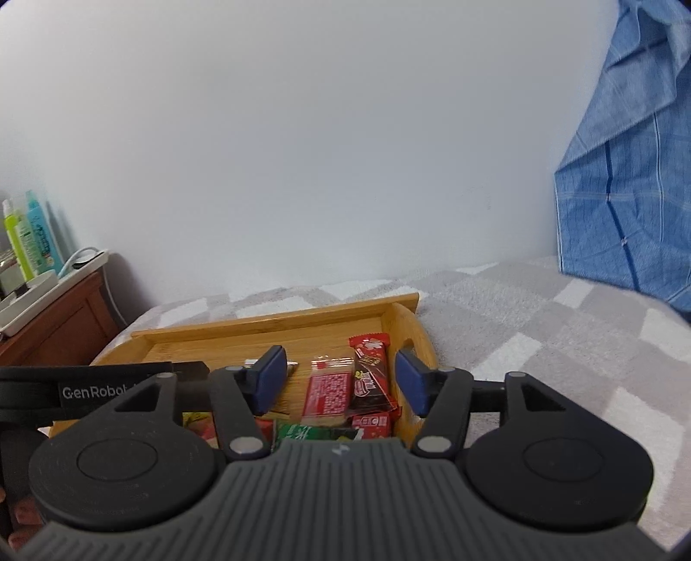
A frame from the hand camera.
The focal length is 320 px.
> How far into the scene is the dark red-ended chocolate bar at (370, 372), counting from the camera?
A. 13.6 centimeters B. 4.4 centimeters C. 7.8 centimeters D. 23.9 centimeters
D
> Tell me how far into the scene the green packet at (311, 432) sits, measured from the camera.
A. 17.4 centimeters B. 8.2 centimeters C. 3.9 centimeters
A
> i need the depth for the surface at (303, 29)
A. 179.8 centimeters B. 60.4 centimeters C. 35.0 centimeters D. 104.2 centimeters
C
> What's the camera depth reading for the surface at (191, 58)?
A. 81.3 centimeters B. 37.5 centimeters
B
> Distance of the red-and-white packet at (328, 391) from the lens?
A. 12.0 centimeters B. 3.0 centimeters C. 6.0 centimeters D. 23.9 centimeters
D
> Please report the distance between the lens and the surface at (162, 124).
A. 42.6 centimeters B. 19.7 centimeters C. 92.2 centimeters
A
